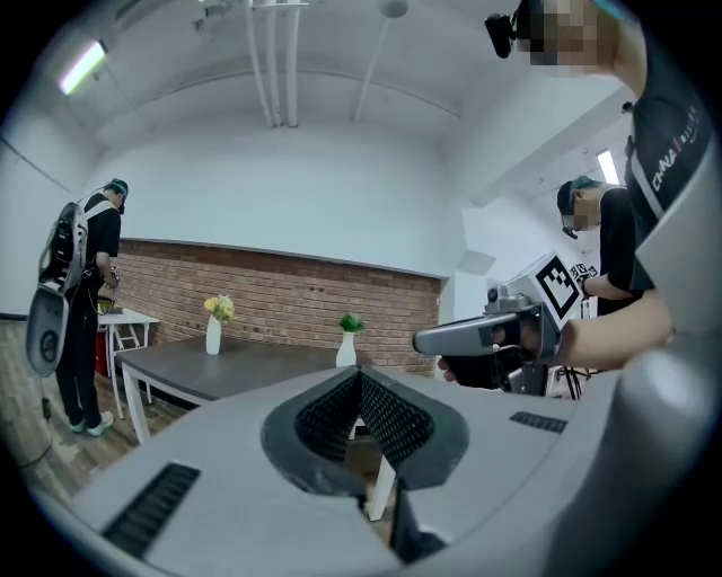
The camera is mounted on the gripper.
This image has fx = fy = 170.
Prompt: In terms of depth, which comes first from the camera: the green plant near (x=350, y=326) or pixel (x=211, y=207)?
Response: the green plant near (x=350, y=326)

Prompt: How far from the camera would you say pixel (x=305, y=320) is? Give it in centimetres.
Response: 124.5 cm

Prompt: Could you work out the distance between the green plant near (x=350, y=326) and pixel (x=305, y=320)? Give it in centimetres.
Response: 55.2 cm

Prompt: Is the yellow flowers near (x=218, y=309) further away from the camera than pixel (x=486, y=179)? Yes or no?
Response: no

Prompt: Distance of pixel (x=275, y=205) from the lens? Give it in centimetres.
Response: 117.8 cm

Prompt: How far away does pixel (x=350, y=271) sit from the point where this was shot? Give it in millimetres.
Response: 1376 mm

